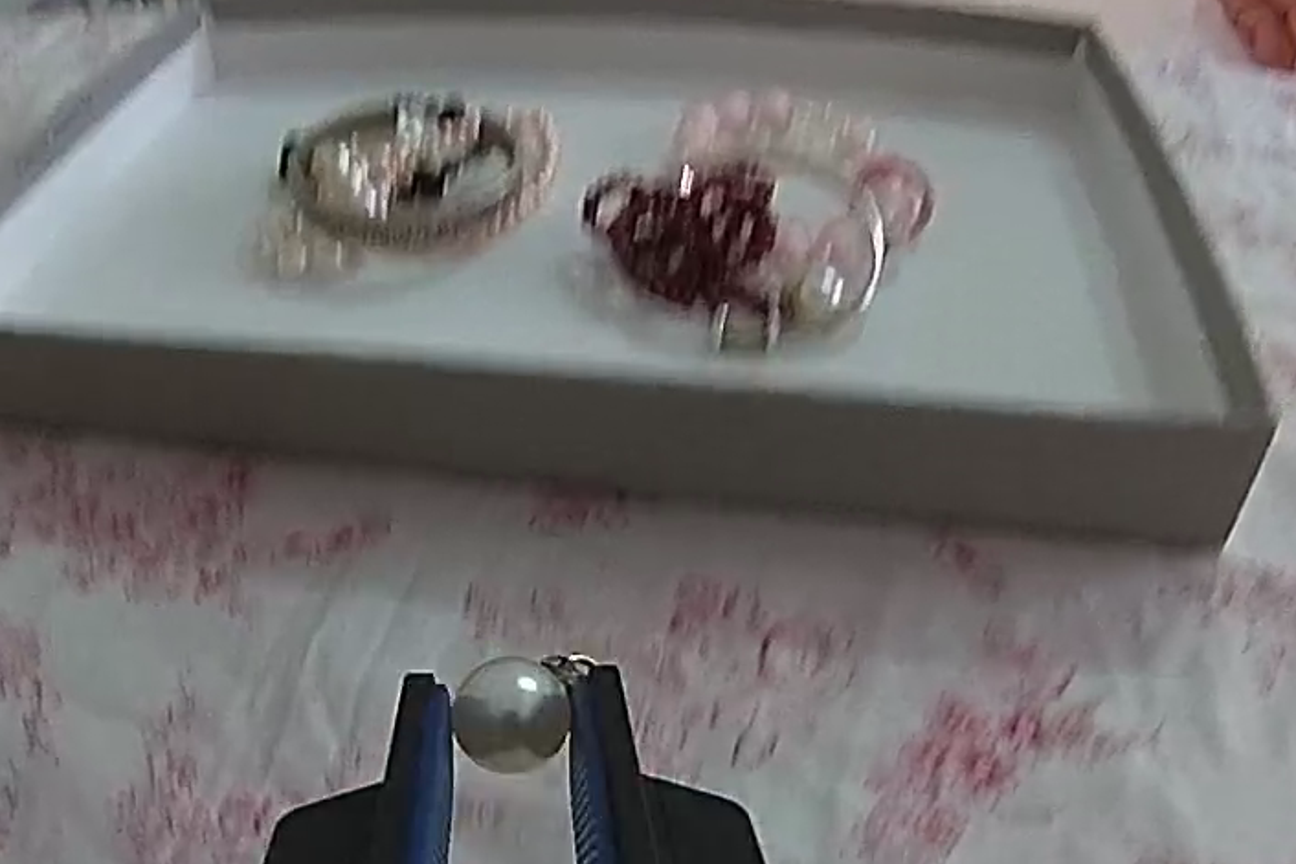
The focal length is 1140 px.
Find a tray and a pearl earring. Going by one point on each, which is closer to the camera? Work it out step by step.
Tray: pixel (516, 426), depth ≈ 22.0 cm
Pearl earring: pixel (511, 714), depth ≈ 11.9 cm
Comparison: 11.9 < 22.0
Closer to the camera: pearl earring
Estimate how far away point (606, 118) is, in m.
0.347
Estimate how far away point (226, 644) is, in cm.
21.0
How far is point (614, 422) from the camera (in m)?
0.213
